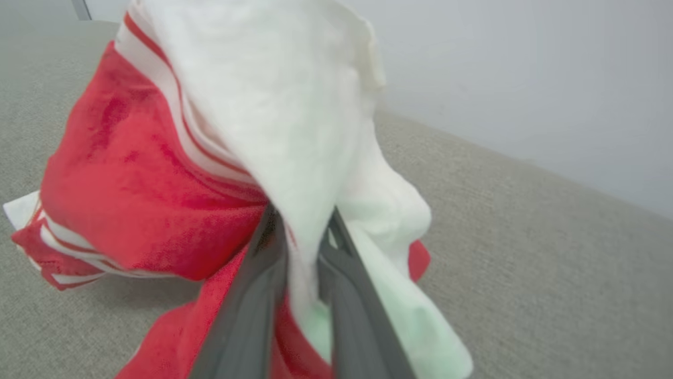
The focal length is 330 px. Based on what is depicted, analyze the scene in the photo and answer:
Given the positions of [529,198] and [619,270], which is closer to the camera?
[619,270]

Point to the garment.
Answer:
(173, 171)

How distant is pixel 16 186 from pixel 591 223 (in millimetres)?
436

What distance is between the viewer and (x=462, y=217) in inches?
9.73

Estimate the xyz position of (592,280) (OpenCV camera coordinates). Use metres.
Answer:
(0.165, 0.059, 0.224)

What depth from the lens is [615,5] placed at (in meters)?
0.34

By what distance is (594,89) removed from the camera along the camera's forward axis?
1.252 ft

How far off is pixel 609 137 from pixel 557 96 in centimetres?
7.5

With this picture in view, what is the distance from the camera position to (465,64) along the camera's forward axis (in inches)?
16.97

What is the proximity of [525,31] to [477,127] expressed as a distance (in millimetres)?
127

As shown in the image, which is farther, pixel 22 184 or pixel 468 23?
pixel 468 23

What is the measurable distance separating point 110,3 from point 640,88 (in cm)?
99.3

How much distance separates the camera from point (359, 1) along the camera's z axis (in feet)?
1.47

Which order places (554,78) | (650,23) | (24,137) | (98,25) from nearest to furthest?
(24,137)
(650,23)
(554,78)
(98,25)

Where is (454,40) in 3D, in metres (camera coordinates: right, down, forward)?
(0.146, -0.185, 0.422)

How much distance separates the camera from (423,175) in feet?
0.91

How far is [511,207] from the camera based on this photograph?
26.6cm

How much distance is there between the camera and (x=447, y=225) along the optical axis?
0.780 ft
